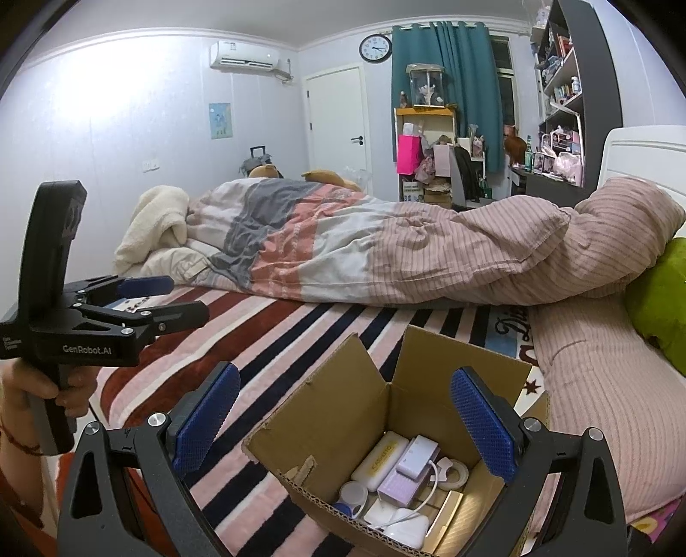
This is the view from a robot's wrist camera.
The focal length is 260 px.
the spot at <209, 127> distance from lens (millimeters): 2029
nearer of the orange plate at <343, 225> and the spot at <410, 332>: Not in the image
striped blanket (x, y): <266, 339>
